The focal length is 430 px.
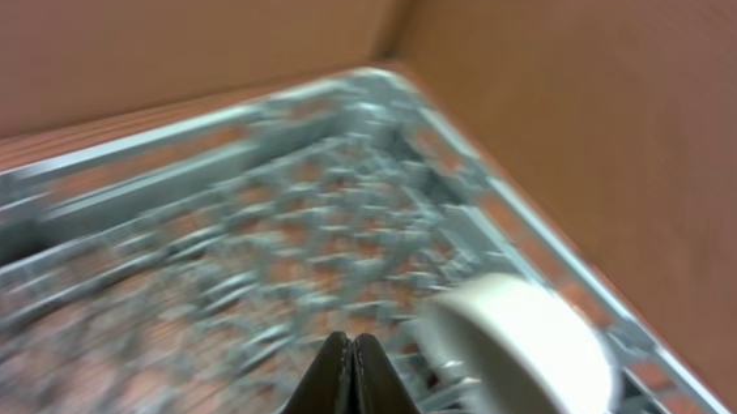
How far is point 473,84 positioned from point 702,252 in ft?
1.019

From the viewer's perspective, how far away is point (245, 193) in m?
0.379

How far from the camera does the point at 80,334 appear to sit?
0.940ft

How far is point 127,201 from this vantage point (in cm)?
31.6

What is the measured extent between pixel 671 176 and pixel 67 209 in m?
0.543

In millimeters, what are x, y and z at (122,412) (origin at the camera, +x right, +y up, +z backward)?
(-163, -135, -272)

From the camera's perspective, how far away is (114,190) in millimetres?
302

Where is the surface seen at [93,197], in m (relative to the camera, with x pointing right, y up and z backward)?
(-0.198, 0.007, -0.294)

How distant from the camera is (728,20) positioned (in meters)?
0.362

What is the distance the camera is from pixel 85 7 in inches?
12.27

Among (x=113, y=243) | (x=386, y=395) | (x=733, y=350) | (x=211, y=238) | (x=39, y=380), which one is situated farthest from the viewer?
(x=733, y=350)

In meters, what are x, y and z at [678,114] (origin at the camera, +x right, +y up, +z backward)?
(0.296, 0.089, -0.414)

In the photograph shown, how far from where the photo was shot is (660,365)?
1.162ft

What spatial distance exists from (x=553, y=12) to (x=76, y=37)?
45.4cm

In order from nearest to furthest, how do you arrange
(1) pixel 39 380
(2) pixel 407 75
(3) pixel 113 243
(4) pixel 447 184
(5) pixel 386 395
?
1. (5) pixel 386 395
2. (1) pixel 39 380
3. (3) pixel 113 243
4. (4) pixel 447 184
5. (2) pixel 407 75

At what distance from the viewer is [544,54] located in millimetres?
477

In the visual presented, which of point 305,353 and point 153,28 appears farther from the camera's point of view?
point 153,28

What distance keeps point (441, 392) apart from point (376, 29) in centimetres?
43.4

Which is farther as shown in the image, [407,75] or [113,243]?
[407,75]

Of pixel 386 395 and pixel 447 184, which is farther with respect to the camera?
pixel 447 184

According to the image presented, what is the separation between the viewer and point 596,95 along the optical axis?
1.502 ft

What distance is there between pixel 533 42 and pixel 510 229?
0.222 meters

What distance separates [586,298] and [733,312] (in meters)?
0.192
